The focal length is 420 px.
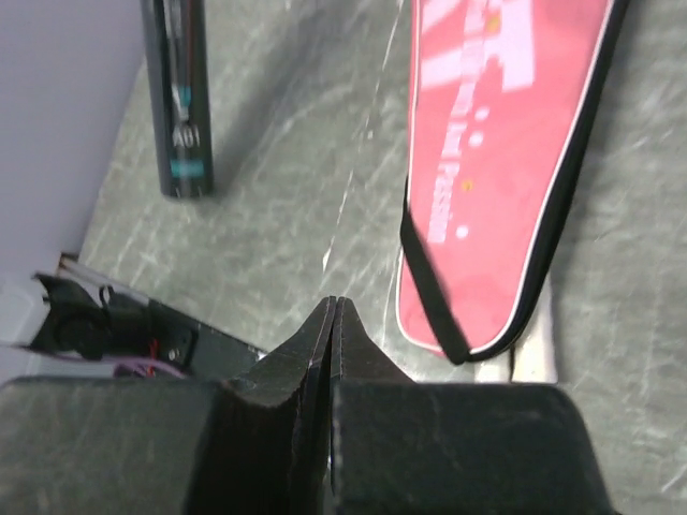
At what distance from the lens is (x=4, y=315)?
41.4 cm

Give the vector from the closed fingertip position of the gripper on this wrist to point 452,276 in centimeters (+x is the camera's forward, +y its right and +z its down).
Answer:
(18.6, 8.5, -0.2)

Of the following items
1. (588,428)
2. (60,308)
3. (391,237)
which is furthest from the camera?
(60,308)

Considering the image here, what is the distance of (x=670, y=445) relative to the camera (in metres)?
0.275

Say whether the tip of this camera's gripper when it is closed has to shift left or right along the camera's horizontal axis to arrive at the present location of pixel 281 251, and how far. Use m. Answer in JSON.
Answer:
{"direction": "left", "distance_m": 0.075}

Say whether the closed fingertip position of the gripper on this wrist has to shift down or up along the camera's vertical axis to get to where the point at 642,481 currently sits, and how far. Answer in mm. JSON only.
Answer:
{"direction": "down", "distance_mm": 133}

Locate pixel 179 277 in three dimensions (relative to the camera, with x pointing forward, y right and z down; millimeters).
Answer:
(563, -231, 29)

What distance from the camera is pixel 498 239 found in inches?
12.65

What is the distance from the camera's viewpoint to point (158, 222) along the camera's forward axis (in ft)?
2.007

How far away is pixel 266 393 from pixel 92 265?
73.7 cm

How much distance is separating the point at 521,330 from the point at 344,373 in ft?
0.824

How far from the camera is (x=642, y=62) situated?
32.8cm

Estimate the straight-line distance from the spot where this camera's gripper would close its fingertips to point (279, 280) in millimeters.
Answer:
332

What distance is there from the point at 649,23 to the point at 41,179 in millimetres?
824

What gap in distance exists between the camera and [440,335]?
12.53 inches

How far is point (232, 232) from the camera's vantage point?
0.527 meters

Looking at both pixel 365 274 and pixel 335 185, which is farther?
pixel 335 185

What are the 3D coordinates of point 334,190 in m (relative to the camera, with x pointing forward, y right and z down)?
(0.458, -0.019, -0.071)

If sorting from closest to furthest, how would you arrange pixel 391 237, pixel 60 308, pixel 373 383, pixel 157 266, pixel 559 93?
1. pixel 373 383
2. pixel 559 93
3. pixel 391 237
4. pixel 60 308
5. pixel 157 266

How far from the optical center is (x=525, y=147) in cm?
32.5

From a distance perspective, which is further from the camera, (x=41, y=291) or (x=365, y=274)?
(x=41, y=291)

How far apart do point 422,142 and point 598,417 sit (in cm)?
25.8

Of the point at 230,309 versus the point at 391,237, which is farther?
the point at 230,309

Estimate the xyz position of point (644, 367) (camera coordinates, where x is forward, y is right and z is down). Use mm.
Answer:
(290, 204, 78)

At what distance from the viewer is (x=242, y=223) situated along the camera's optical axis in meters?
0.521

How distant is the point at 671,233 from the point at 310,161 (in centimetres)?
34.5

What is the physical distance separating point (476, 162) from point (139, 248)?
50.7 centimetres
